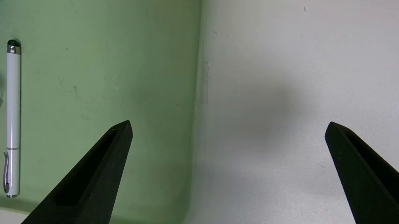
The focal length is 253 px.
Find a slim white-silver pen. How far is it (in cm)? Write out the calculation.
Position in the image: (13, 115)
Endpoints: (11, 198), (14, 39)
Apparent size = √((14 − 11)² + (198 − 39)²) = 159 px
Actual size ≈ 14.1 cm
Depth = focal length × actual size ÷ apparent size = 253 × 14.1 ÷ 159 = 22.4 cm
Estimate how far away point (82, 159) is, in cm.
8.9
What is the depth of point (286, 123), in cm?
18.6
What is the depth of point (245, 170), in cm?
19.8
